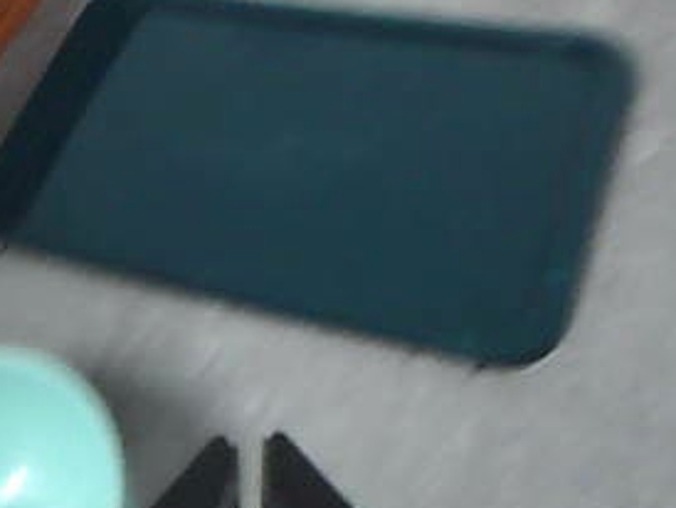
Q: The point at (82, 294) is how far from the camera? (Unit: centimetres)
A: Roughly 46.1 centimeters
Q: Say how much deeper the point at (156, 97) sits than the point at (233, 324). (Unit: centimetres)
A: Roughly 7.1 centimeters
Q: Estimate depth: the point at (669, 156). (Unit: centimetres)
A: Roughly 44.4 centimeters
Q: Tell me how much more distant the point at (80, 129) is than the point at (349, 415). (Unit: centimetres)
A: Roughly 9.8 centimeters
Q: Tell me the distance from the viewpoint to the point at (497, 146). (Unit: centimetres)
A: Roughly 45.7 centimeters
Q: How far are the point at (497, 146) and the point at (233, 324) from each other? (Unit: centimetres)
A: Roughly 12.9 centimeters
Q: So how far is the point at (82, 294) from the point at (349, 415)? (Unit: centimetres)
A: Roughly 12.9 centimeters
